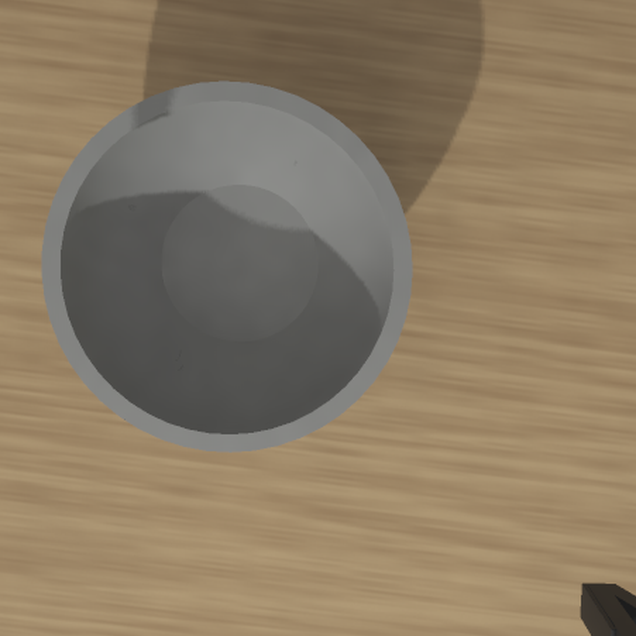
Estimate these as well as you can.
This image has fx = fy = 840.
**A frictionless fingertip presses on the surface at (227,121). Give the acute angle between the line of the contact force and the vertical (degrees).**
~67°.

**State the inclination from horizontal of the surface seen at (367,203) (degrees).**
~74°.

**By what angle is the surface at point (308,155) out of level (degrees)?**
~61°.

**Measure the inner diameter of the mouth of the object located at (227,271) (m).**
~0.073 meters.

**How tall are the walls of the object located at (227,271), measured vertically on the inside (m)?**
~0.032 meters.

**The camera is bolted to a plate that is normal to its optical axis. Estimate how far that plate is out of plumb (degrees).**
~83°.

